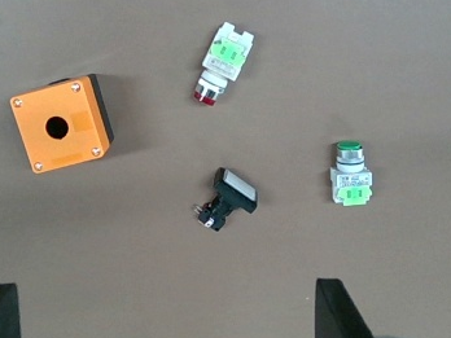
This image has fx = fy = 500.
What horizontal-and-vertical displacement aligns the gripper with the orange box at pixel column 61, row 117? In mm, please.
=> left: 122 millimeters; up: 22 millimeters
Still short of the orange box after the jaws advance 200 millimeters straight ahead? Yes or no?
=> yes
